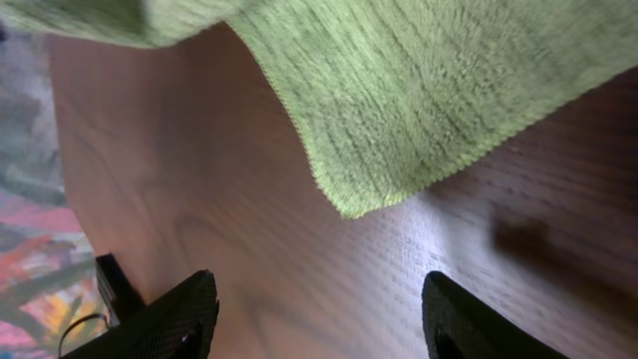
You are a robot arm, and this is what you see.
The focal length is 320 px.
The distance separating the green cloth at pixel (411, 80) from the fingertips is 3.1 in.
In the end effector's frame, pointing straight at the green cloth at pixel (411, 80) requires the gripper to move up.
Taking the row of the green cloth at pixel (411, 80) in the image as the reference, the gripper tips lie below it.
